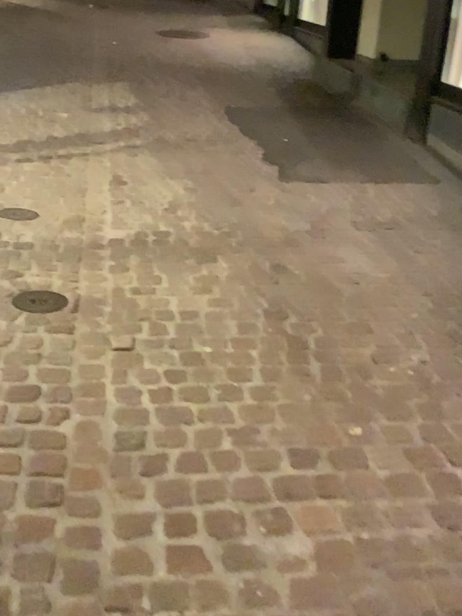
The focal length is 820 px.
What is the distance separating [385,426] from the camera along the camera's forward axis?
2391 millimetres

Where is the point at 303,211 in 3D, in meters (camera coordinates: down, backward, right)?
(-0.48, -4.06, 0.36)

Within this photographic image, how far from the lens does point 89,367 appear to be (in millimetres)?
2598

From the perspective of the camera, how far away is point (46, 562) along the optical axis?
71.6 inches

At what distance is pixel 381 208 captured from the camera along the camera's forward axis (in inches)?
164

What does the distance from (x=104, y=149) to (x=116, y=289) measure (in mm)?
1987

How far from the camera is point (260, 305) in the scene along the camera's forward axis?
10.1ft

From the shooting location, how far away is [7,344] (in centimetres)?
266

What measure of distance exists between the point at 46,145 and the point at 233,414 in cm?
298

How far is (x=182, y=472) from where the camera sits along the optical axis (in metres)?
2.14

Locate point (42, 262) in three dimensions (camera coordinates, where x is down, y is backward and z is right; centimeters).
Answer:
(-18, -328, -76)

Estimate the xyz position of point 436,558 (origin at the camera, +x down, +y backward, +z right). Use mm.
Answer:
(567, -1919, 465)

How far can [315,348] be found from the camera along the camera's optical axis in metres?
2.80

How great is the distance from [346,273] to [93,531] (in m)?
1.78

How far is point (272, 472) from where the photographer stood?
2164mm
